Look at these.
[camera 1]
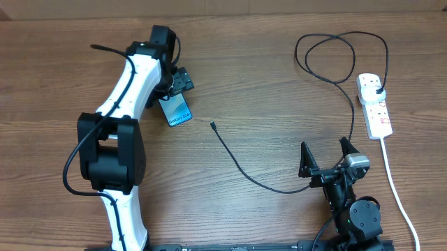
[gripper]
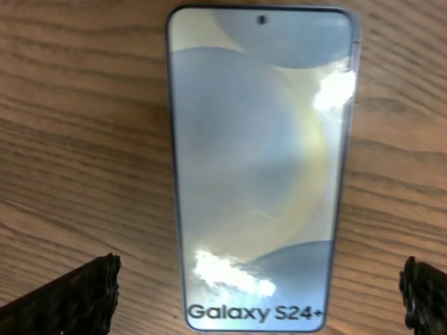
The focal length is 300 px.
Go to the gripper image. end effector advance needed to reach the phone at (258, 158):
1.9 inches
